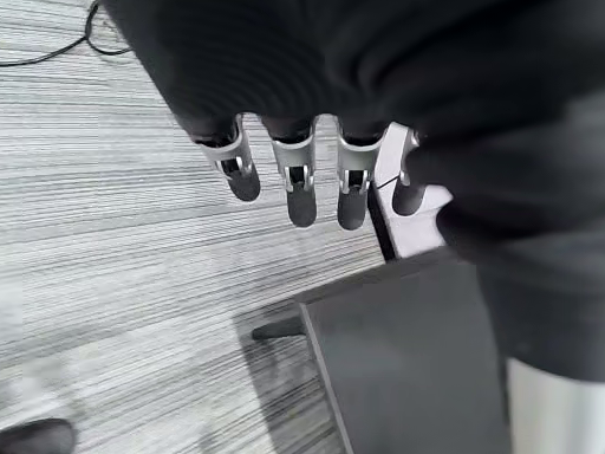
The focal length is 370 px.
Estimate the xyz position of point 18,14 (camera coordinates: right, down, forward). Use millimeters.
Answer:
(-439, -326, 646)

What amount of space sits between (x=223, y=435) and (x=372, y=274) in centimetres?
41.8

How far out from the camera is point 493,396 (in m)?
0.306

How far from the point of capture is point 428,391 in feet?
1.181

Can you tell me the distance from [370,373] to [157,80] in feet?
1.332

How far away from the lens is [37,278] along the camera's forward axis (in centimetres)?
55.1

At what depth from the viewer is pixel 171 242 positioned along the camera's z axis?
663 mm

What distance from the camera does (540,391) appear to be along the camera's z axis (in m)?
0.068

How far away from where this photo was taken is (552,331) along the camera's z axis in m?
0.062

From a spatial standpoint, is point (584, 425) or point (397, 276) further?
point (397, 276)

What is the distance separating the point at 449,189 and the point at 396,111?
17 mm

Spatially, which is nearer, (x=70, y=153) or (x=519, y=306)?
(x=519, y=306)

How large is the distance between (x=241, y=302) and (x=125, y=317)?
190mm

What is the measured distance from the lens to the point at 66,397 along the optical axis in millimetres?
522

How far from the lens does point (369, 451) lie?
451 mm

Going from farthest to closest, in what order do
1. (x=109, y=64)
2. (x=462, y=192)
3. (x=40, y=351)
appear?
(x=109, y=64)
(x=40, y=351)
(x=462, y=192)

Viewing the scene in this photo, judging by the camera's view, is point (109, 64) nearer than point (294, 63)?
No

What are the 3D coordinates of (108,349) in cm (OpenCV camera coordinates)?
(-29.0, 18.5, 56.3)

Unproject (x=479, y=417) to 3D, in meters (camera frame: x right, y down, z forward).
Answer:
(0.165, 0.179, 0.319)

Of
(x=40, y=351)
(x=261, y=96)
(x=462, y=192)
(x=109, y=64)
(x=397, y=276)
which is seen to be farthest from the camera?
(x=109, y=64)

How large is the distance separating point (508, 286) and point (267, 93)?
0.202 feet

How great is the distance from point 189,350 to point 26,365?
0.211 meters

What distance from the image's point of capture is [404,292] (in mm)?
362
